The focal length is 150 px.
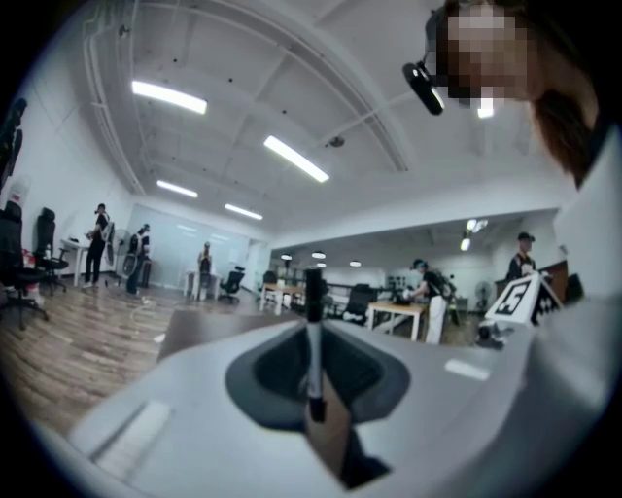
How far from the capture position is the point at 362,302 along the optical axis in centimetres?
246.0

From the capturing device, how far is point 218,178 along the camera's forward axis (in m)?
3.85

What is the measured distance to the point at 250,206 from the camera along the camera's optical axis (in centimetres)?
528.1

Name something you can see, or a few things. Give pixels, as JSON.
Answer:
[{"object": "marker", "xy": [313, 336]}]

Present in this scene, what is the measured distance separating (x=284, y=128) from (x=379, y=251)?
570.5 centimetres

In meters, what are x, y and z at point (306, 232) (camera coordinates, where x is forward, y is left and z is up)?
(4.334, 0.170, 0.480)

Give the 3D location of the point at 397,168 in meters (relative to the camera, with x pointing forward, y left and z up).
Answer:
(2.537, -1.760, 1.653)

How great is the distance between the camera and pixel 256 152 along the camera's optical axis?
2915 mm

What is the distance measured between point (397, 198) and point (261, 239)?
4.91 m

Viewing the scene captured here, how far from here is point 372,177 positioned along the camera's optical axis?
308.3cm

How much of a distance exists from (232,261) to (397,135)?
565.4 centimetres

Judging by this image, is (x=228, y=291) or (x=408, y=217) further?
(x=228, y=291)

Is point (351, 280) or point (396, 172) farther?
point (351, 280)

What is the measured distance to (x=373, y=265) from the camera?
19.819 feet

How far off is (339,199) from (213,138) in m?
3.40

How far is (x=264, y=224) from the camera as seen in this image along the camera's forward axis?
584.1 cm

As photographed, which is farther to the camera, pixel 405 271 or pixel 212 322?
pixel 405 271

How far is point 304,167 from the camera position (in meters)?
2.20
